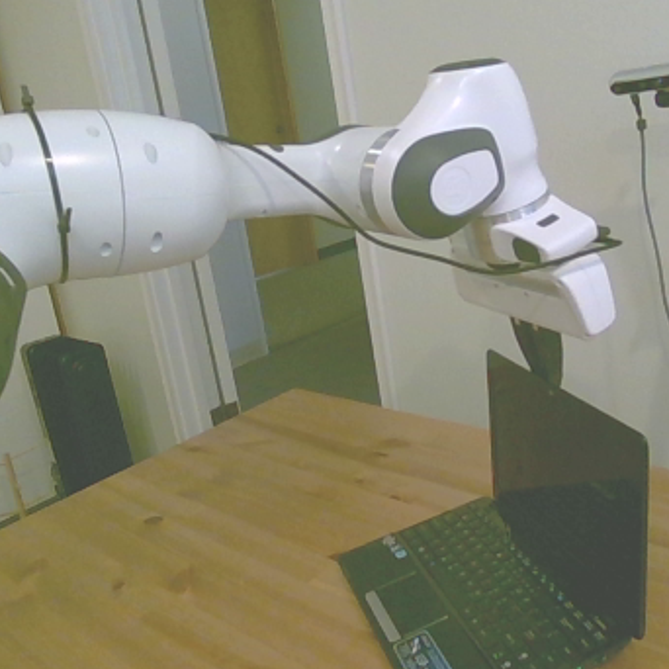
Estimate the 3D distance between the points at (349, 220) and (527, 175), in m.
0.163
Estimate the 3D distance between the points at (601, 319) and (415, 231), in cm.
18.8
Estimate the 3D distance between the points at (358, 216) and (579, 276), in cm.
19.8
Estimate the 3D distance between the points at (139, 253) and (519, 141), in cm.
33.4
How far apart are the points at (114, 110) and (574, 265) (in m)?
0.384
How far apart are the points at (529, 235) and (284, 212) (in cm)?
21.4
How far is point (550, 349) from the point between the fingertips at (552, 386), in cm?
5.7
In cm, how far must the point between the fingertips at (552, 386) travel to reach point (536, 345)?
6.0
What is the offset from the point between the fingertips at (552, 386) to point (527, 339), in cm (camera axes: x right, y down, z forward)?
-3.0, -5.0, -2.4
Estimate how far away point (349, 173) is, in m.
0.652
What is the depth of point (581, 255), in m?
0.669
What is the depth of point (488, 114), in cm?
63.7
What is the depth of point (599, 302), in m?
0.669
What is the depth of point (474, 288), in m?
0.802
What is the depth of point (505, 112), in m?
0.644
